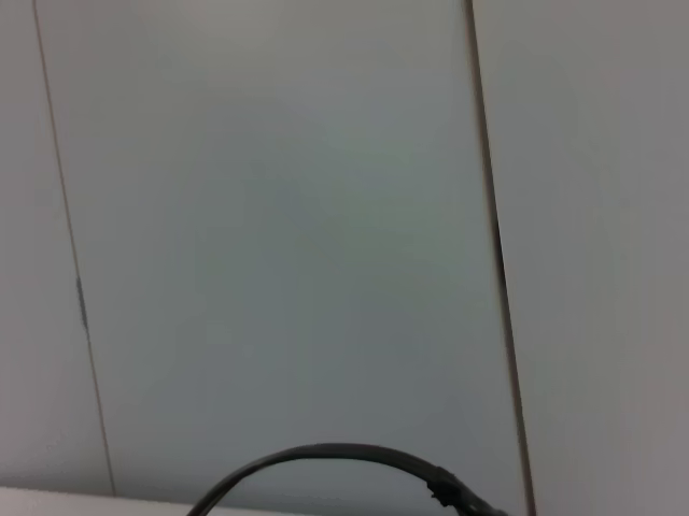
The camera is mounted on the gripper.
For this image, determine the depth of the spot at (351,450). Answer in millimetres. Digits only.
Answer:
524
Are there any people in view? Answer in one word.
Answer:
No
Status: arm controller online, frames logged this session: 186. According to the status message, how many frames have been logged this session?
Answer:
186 frames
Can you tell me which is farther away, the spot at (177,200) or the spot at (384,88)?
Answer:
spot at (177,200)
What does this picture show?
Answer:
It shows pale grey-white panels separated by thin, nearly vertical seams, with a dark, curved, cable-like object arching across the bottom.
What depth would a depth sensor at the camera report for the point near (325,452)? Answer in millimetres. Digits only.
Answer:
533
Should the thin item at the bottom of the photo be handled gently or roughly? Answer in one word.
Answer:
Gently
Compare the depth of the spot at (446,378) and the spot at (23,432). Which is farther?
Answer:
spot at (23,432)
